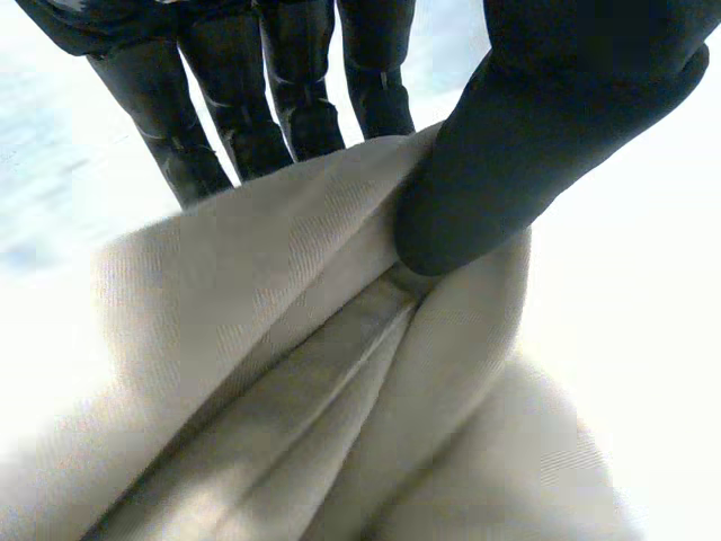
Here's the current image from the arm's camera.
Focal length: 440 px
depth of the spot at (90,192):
22.0 in
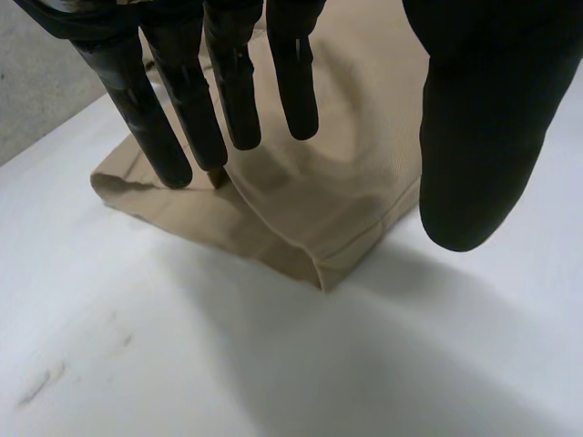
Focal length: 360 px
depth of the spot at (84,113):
24.6 in
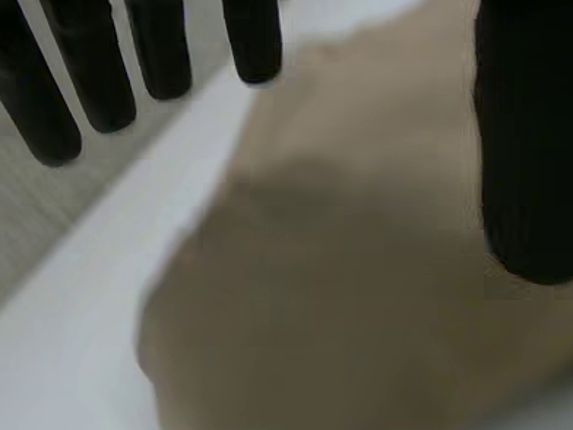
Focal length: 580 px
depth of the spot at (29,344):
17.6 in
